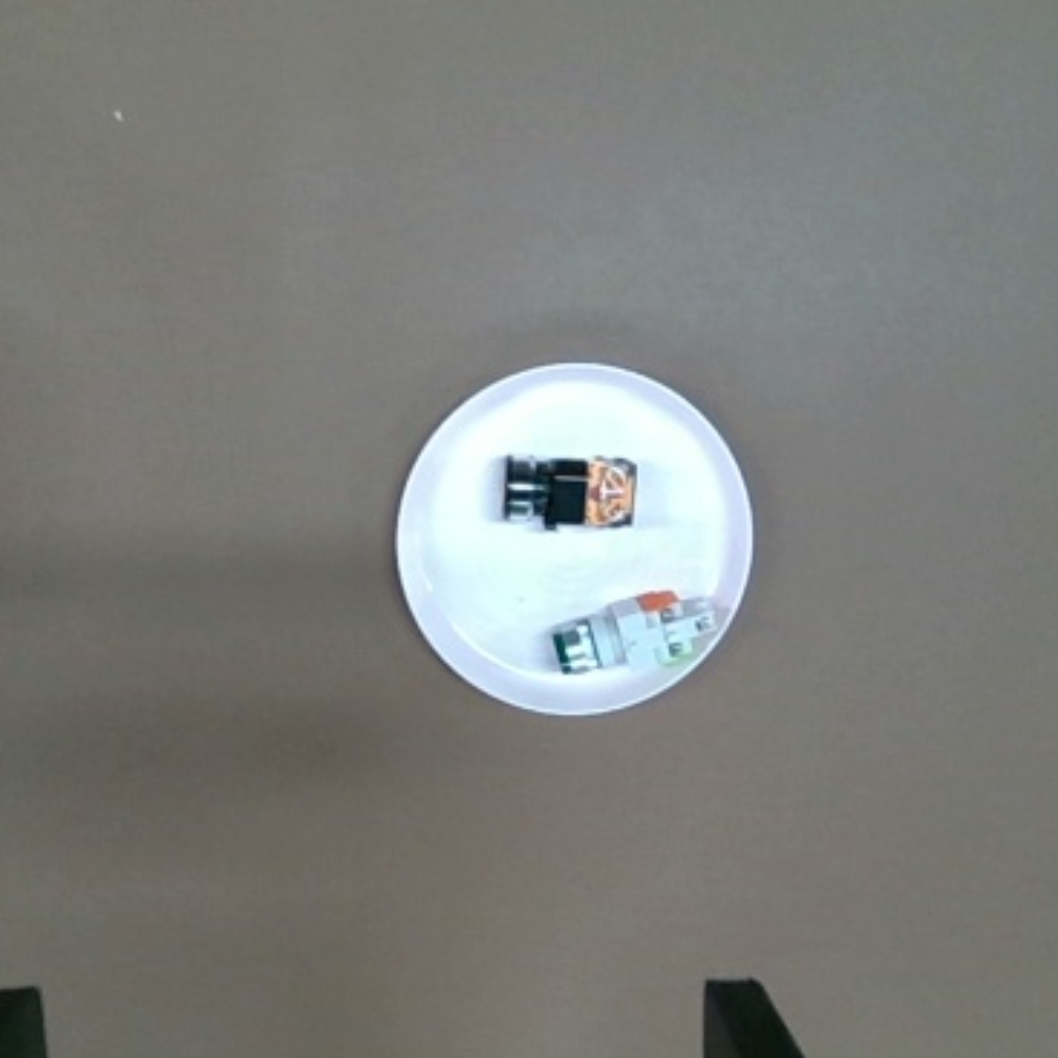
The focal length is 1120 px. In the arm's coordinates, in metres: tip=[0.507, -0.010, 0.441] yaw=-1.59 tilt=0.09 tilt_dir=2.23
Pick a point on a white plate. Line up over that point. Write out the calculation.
White plate: at (488, 580)
Spot straight below the gripper: (475, 569)
Offset right in the image ≈ 0.007 m
Offset up in the image ≈ -0.007 m
Image right, in the arm's axes = (cos(yaw), sin(yaw)) = (cos(-1.59), sin(-1.59)) = (-0.019, -1.000)
Image up, in the arm's axes = (-sin(yaw), cos(yaw)) = (1.000, -0.019)
Move = offset right * image right + offset up * image up = 0.007 * (-0.019, -1.000) + (-0.007) * (1.000, -0.019) = (-0.007, -0.007) m
Target = tip + move = (0.507, -0.010) + (-0.007, -0.007) = (0.500, -0.017) m
Distance to move = sqrt((-0.007)^2 + (-0.007)^2) = 0.010 m
Lined up before the move (within 0.02 m)? 0.010 < 0.02, so yes
